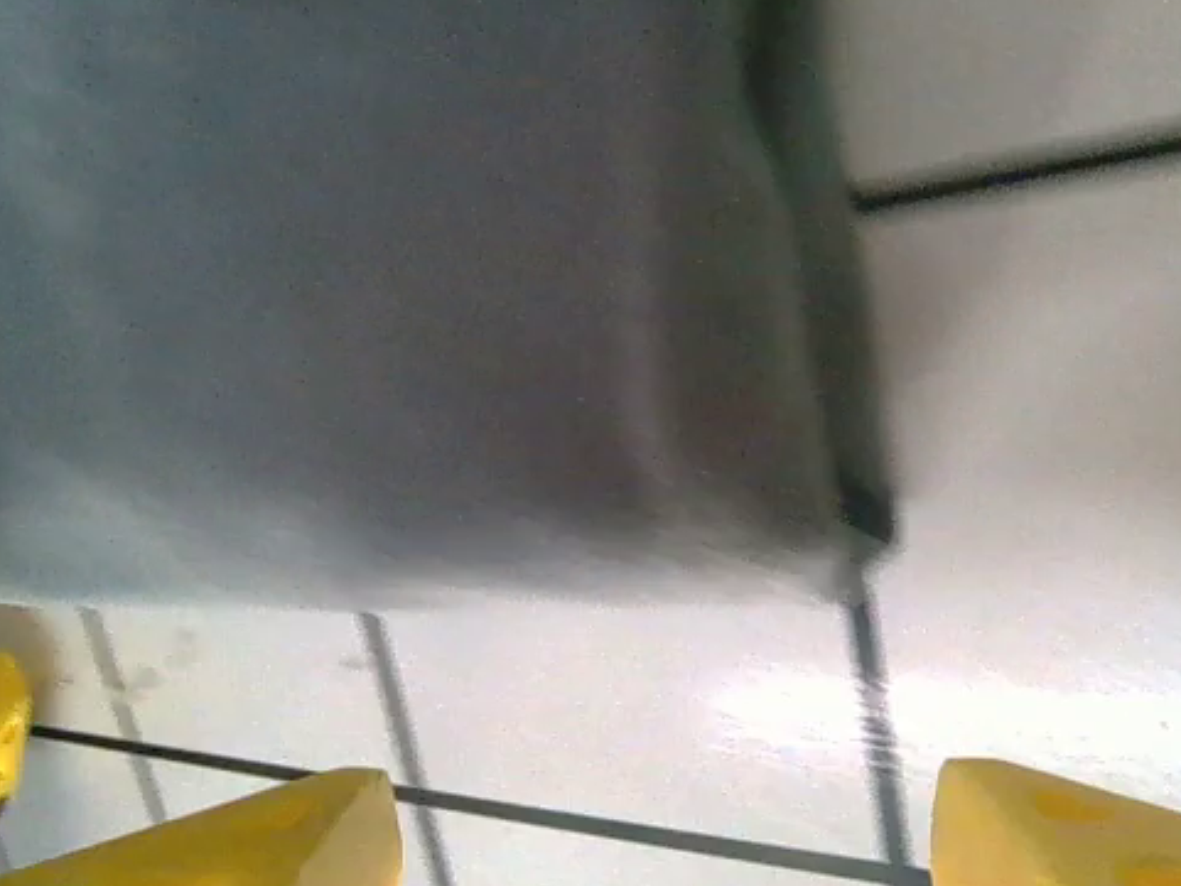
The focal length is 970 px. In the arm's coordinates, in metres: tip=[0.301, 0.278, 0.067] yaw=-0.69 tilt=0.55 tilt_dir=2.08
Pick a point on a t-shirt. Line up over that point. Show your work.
T-shirt: at (349, 202)
Going straight down, the gripper lands at: (847, 608)
Gap right in the image ≈ -0.065 m
Gap up in the image ≈ 0.058 m
Image right, in the arm's axes = (cos(yaw), sin(yaw)) = (cos(-0.69), sin(-0.69)) = (0.771, -0.637)
Image up, in the arm's axes = (-sin(yaw), cos(yaw)) = (0.637, 0.771)
Move = gap right · image right + gap up · image up = -0.065 · (0.771, -0.637) + 0.058 · (0.637, 0.771) = (-0.013, 0.086) m
Goal = tip + move = (0.301, 0.278) + (-0.013, 0.086) = (0.288, 0.364) m
Length of the move = √((-0.013)² + 0.086²) = 0.087 m
Lined up before moving (within 0.02 m)? 0.087 ≥ 0.02, so no
